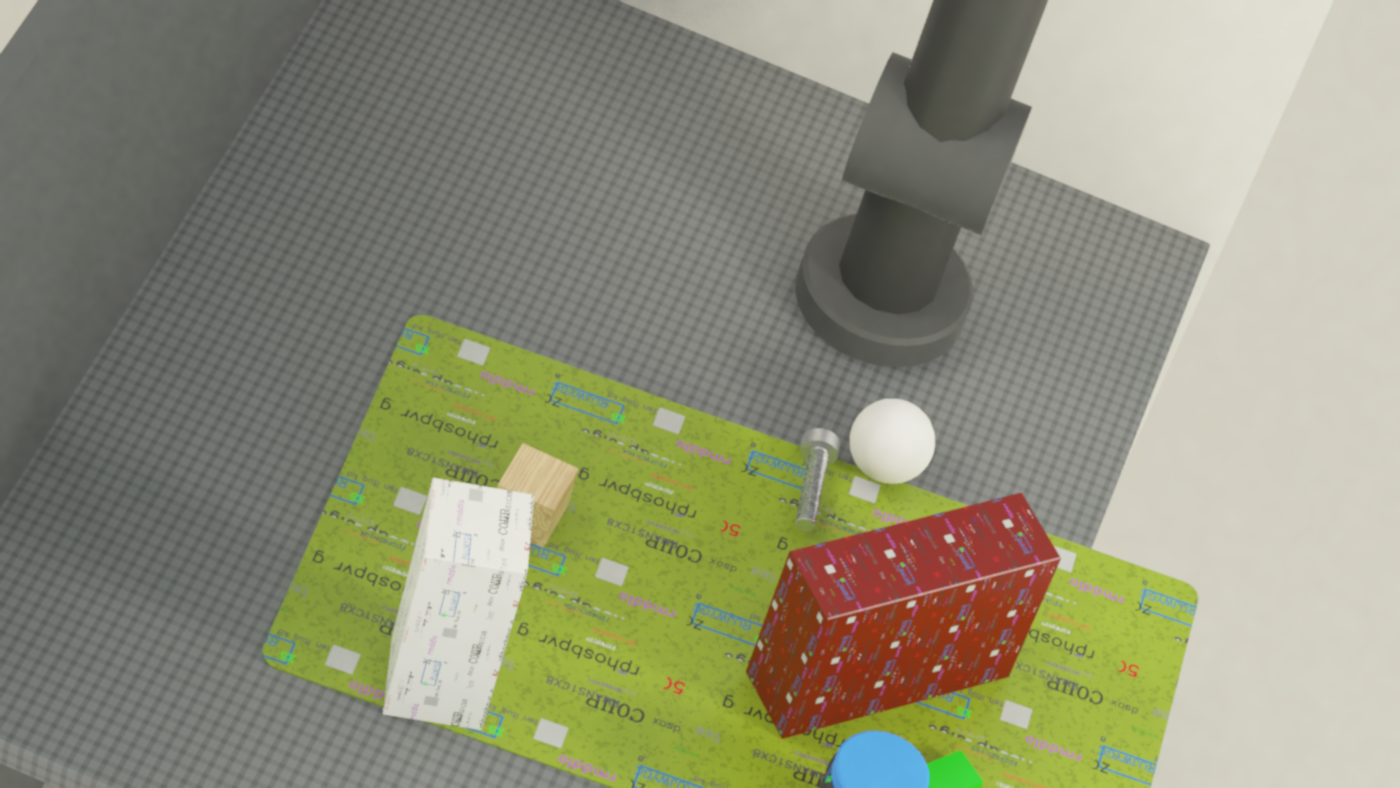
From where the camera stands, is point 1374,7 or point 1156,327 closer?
point 1156,327

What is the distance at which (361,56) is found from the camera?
3.633 metres

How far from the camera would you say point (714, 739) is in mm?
3258

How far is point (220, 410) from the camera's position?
336.3 cm

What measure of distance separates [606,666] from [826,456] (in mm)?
275

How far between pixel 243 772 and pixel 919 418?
0.620 meters

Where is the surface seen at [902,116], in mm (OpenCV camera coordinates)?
(156, -214, 3380)

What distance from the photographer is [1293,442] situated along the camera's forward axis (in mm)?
4453

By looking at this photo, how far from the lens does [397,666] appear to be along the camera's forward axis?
10.383 feet

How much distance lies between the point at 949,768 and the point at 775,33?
29.15 inches

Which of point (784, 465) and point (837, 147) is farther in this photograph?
point (837, 147)

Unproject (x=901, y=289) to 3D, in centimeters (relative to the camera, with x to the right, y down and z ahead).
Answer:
(16.1, -8.4, 350.2)

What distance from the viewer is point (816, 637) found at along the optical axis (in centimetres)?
318.0

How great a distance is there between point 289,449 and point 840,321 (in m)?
0.466

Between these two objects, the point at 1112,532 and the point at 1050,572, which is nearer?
the point at 1050,572

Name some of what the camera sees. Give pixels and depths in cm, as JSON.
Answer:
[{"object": "bolt", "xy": [817, 459], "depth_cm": 342.3}, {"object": "cube", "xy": [544, 485], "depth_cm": 331.8}]

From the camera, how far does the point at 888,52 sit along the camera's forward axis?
3.673 m

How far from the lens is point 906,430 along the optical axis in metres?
3.406
